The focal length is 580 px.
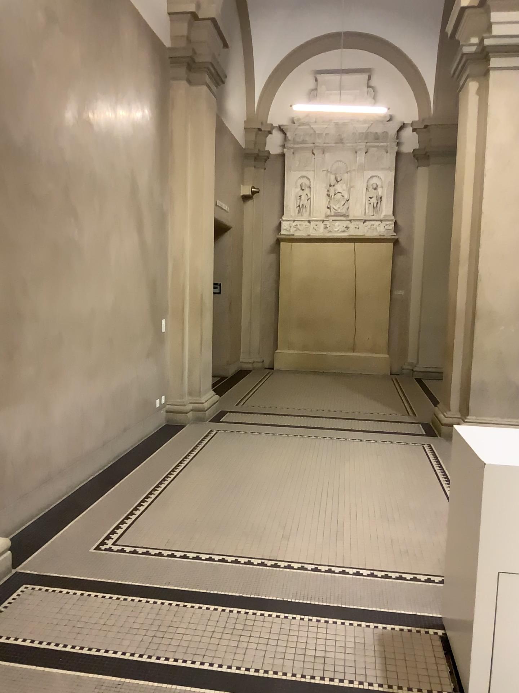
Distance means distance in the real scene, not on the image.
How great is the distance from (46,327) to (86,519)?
4.40 feet

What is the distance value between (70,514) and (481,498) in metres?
2.85

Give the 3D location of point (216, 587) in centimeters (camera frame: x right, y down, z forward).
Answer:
(-23, 133, 309)

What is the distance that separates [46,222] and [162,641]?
8.96 feet

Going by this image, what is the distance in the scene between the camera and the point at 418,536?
3766 millimetres

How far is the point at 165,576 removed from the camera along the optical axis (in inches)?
126

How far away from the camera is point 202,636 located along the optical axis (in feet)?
8.70

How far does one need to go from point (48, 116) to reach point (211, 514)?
2.97 metres

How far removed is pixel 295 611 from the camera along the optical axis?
2857mm

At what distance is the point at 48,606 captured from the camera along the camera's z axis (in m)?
2.87

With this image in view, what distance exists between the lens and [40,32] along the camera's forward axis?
3.81 m

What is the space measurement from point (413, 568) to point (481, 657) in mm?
1073

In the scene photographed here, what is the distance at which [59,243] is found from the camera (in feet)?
13.5

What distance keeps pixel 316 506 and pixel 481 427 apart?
1.99m

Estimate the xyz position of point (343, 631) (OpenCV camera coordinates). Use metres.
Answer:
(0.40, 1.37, 2.71)

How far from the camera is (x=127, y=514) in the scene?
4.01 metres

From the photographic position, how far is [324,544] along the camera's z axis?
3635 mm

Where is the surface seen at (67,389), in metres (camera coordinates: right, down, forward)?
(-1.44, 0.38, 4.34)
